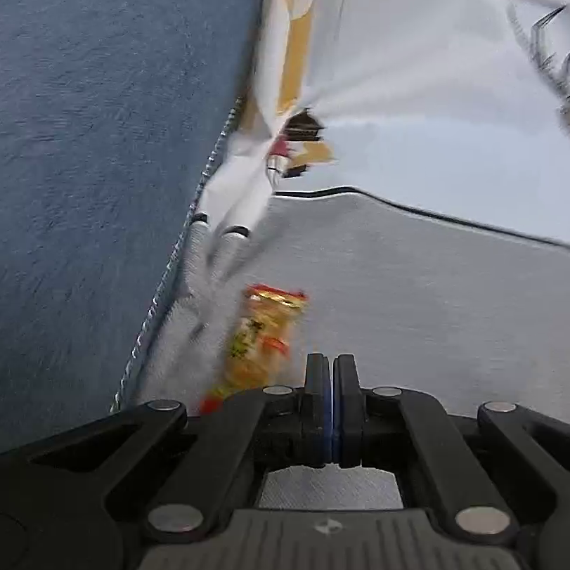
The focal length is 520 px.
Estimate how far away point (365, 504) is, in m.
0.180
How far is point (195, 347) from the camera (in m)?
0.215
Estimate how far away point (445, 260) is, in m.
0.275
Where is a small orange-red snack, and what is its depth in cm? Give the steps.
Pixel: (258, 346)
Edges: (229, 343), (284, 365)
Apparent size = √((284 - 229)² + (365 - 343)²) = 59 px
Physical size ≈ 2.5 cm
Depth = focal length · physical size / apparent size = 520 · 2.5 / 59 = 22.0 cm
